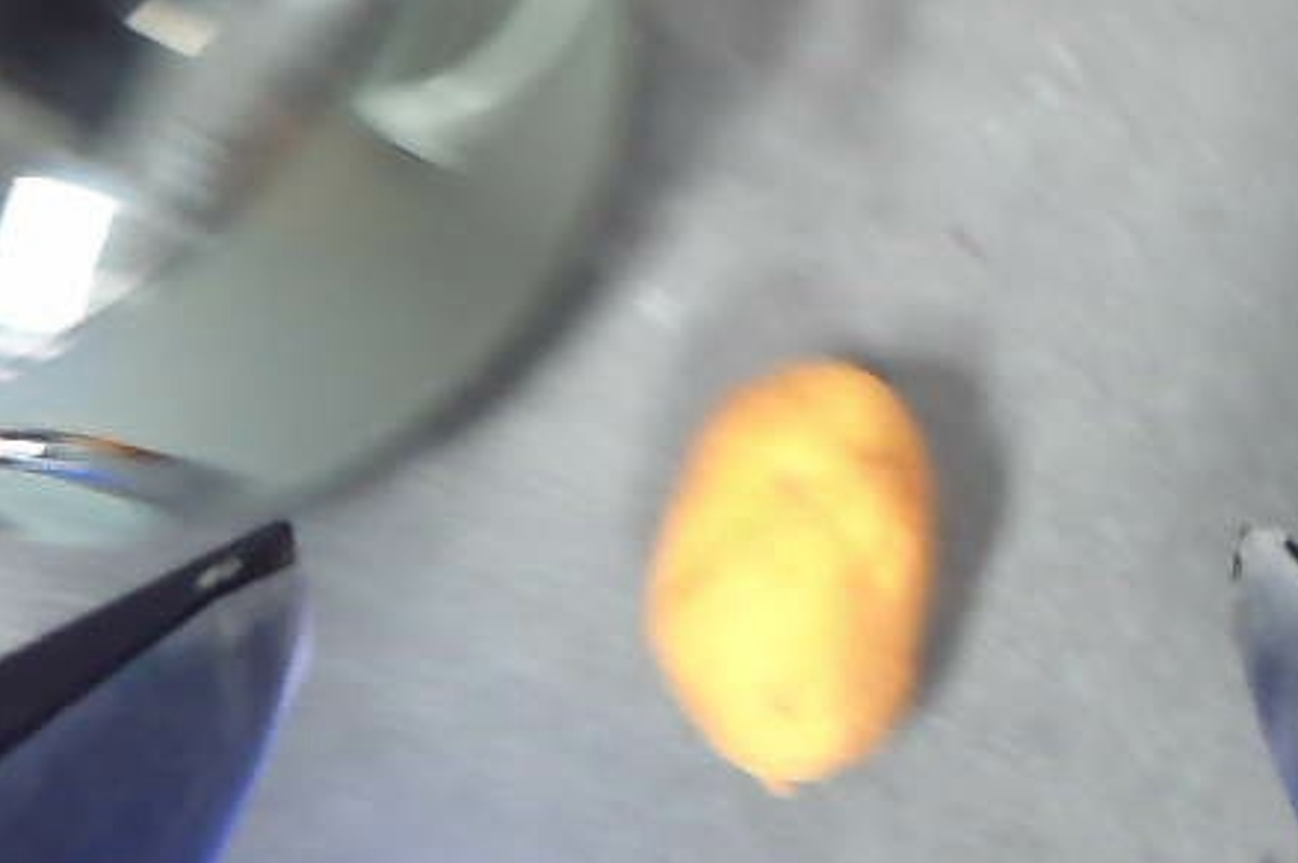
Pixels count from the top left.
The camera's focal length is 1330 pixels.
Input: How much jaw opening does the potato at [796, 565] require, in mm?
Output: 66 millimetres
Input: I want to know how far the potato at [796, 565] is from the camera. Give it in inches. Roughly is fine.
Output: 11 inches
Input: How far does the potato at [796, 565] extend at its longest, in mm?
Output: 94 millimetres
